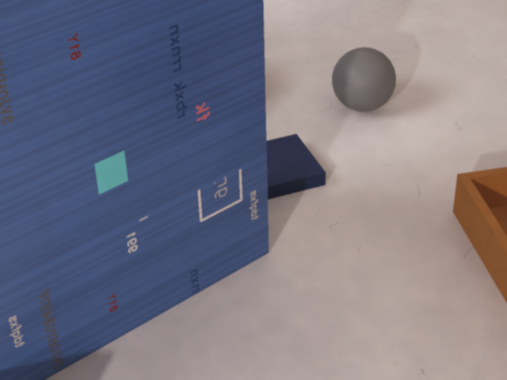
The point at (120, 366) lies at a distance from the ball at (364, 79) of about 259mm.
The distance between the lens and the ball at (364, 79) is 644mm.
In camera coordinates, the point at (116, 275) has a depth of 484mm.
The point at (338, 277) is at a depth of 540mm.
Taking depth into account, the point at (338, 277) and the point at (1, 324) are 185mm apart.
